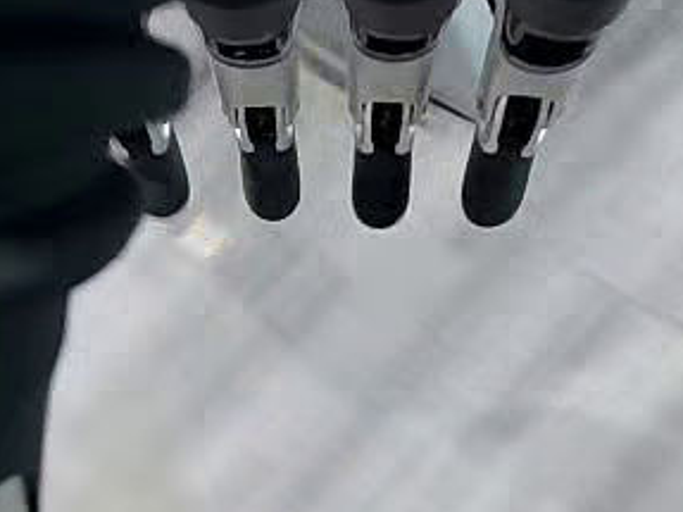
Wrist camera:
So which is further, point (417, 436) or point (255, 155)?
point (417, 436)
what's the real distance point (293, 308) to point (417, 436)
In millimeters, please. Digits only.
249
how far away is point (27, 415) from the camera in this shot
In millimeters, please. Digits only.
69
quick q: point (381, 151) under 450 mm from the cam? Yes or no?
yes
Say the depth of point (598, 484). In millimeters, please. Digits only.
644
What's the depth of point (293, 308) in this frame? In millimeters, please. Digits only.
917
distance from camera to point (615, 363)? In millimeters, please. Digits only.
701
